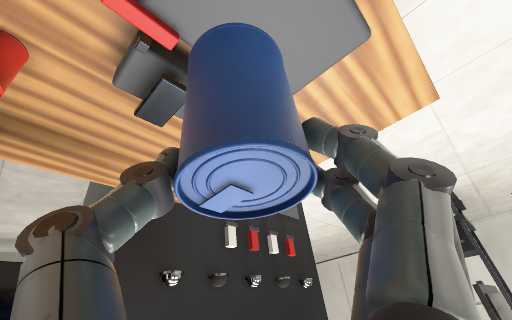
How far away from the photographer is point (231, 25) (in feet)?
0.438

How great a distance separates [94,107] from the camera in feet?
1.631

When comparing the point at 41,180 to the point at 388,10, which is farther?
the point at 41,180

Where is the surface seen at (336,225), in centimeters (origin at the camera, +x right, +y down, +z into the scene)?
(125.3, 101.9, 379.1)

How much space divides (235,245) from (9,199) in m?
2.298

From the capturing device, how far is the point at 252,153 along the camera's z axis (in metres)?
0.092

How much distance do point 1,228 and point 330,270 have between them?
582.0cm

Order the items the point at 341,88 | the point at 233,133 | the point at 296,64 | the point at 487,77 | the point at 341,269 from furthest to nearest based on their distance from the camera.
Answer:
the point at 341,269, the point at 487,77, the point at 341,88, the point at 296,64, the point at 233,133

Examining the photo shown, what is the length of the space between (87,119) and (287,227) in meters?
1.375

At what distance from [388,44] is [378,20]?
0.059m

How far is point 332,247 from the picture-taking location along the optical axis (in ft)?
16.342

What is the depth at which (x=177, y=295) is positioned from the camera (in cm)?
93.6

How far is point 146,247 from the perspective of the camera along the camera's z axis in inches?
36.92

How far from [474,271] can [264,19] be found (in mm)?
5695

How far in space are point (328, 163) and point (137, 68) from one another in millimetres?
2041

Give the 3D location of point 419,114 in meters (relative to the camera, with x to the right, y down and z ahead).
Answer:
(1.202, -0.335, 1.792)

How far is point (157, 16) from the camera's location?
0.909 feet

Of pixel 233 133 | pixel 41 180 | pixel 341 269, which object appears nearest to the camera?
pixel 233 133

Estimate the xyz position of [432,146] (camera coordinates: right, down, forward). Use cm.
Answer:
(157.7, -12.1, 217.7)

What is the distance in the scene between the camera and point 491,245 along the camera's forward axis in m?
4.079

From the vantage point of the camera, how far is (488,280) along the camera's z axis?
13.026 feet

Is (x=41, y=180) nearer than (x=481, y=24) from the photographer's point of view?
No

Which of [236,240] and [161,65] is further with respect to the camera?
[236,240]
